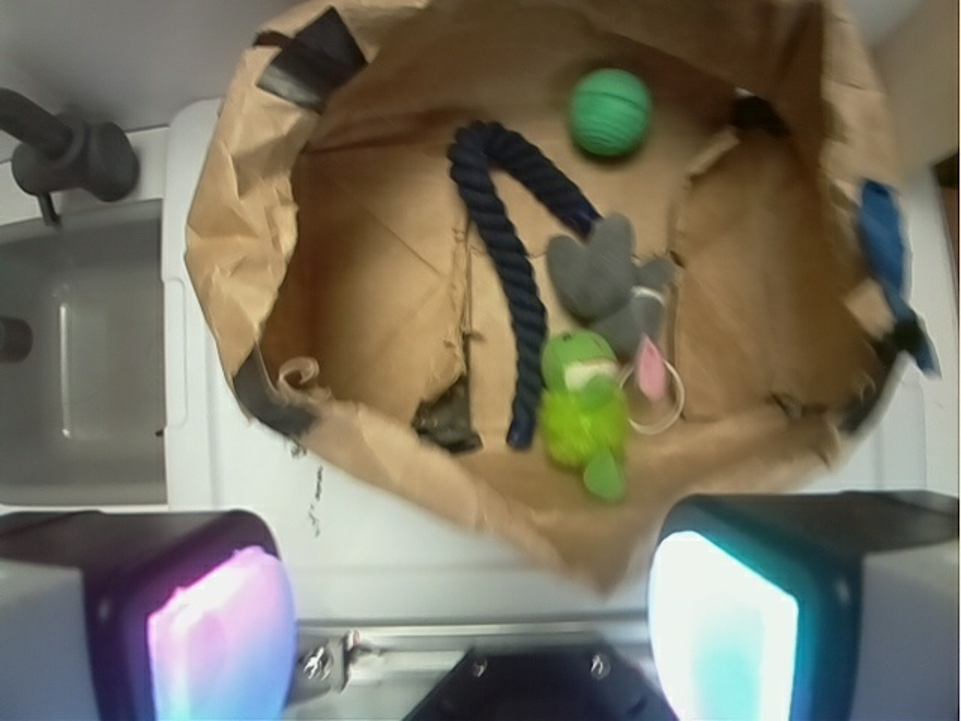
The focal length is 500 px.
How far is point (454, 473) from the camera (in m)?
0.136
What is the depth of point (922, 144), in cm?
22.4
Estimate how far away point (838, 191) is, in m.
0.158
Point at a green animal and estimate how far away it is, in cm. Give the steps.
Location: (581, 404)
Edges: (584, 331), (584, 484)
Apparent size = 484 − 331 = 153 px
Real size ≈ 6.6 cm
Distance from the camera = focal length × real size ÷ apparent size = 500 × 6.6 ÷ 153 = 21.6 cm
